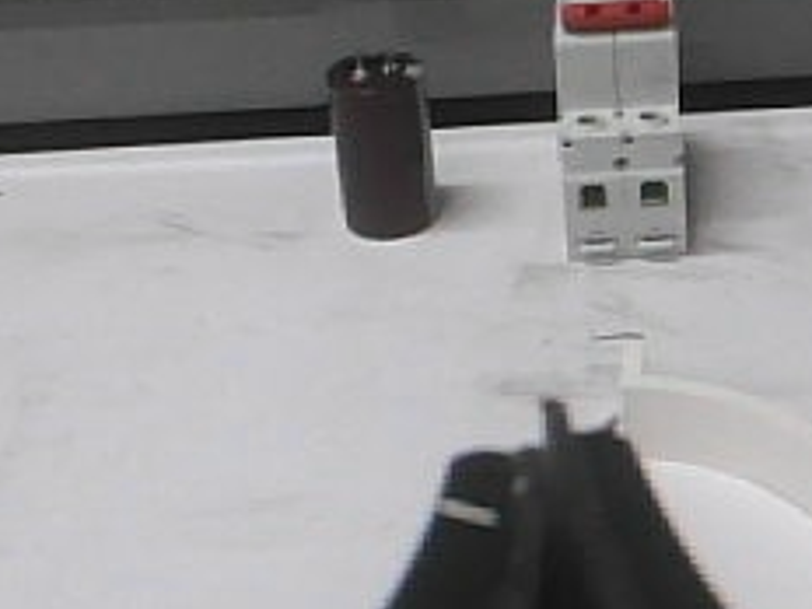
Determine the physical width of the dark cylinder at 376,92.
2.7 cm

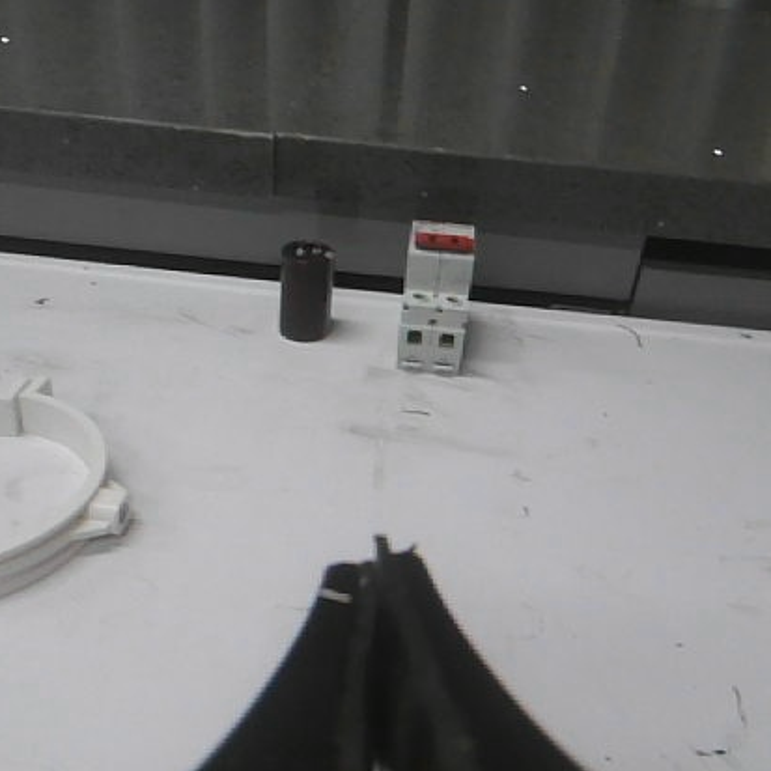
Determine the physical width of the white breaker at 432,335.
3.4 cm

